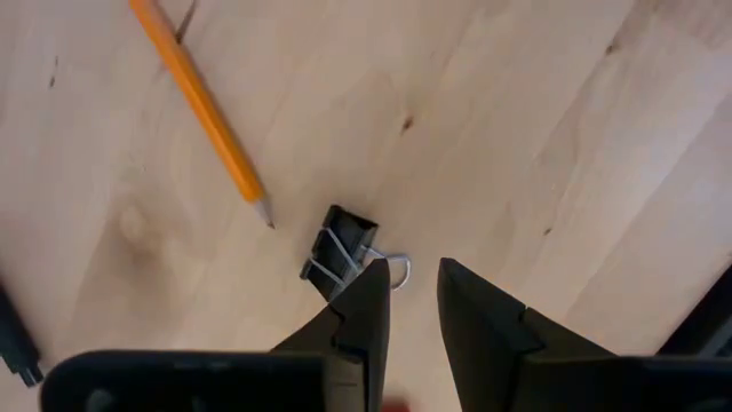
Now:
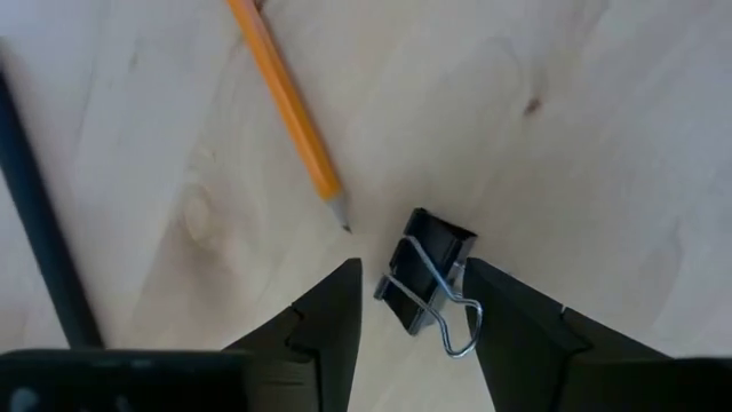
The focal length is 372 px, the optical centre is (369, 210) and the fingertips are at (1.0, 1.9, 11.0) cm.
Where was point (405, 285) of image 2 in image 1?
[325, 266]
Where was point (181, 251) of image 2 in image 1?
[117, 255]
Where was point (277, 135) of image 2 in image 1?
[203, 149]
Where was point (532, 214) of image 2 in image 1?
[415, 205]
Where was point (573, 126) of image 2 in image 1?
[437, 137]
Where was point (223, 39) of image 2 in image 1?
[146, 66]
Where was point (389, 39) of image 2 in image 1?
[295, 68]
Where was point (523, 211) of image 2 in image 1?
[409, 203]
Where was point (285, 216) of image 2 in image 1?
[215, 218]
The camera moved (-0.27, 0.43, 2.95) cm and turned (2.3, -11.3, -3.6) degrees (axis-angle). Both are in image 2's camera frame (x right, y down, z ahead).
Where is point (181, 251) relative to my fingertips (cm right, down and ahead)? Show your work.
Match in image 1: (117, 255)
Lens distortion: small
With the camera's turn undone = (117, 255) rotated by (-2.3, 11.3, 3.6) degrees = (209, 253)
Shift in x = 209 - 181 = 28 px
Pixels from centre = 209 - 369 = -160 px
Depth = (focal length * move right - pixels from centre * move ahead) / shift = (372 * (-0.27) - (-160) * 2.95) / 28 = (-100.44 - (-472)) / 28 = 371.56 / 28 = 13.3 cm
Right of the camera = (x - centre x) * depth / focal length = (181 - 369) * 13.3 / 372 = -6.7 cm
Down from the camera = (y - centre y) * depth / focal length = (251 - 210) * 13.3 / 372 = 1.5 cm
From the fingertips = (right, down, depth) - fingertips = (-6.7, 1.5, 13.3) - (1.0, 1.9, 11.0) = (-7.7, -0.4, 2.3) cm
Between the fingers? no
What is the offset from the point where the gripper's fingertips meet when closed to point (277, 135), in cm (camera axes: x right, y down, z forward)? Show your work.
Match in image 1: (203, 149)
Lens distortion: small
With the camera's turn undone = (203, 149) rotated by (-2.3, 11.3, 3.6) degrees = (289, 160)
Shift in y = 160 - 135 = 25 px
Pixels from centre = 160 - 210 = -50 px
Depth = (focal length * move down - pixels from centre * move ahead) / shift = (372 * 0.43 - (-50) * 2.95) / 25 = (159.96 - (-147.5)) / 25 = 307.46 / 25 = 12.3 cm
Right of the camera = (x - centre x) * depth / focal length = (277 - 369) * 12.3 / 372 = -3.0 cm
Down from the camera = (y - centre y) * depth / focal length = (135 - 210) * 12.3 / 372 = -2.5 cm
From the fingertips = (right, down, depth) - fingertips = (-3.0, -2.5, 12.3) - (1.0, 1.9, 11.0) = (-4.0, -4.4, 1.3) cm
Between the fingers? no
